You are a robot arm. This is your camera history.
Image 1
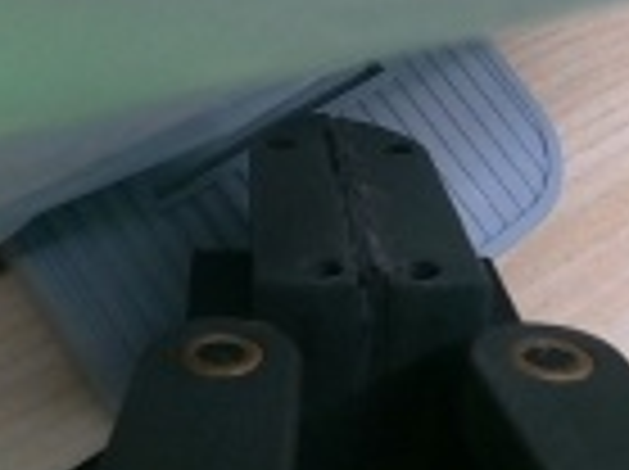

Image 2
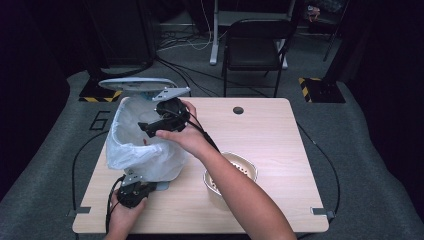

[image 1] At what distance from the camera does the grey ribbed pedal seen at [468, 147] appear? 130mm
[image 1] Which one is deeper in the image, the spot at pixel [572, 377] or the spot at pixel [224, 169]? the spot at pixel [224, 169]
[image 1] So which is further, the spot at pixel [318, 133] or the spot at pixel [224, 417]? the spot at pixel [318, 133]
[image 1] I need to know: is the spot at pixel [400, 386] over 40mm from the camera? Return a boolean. true
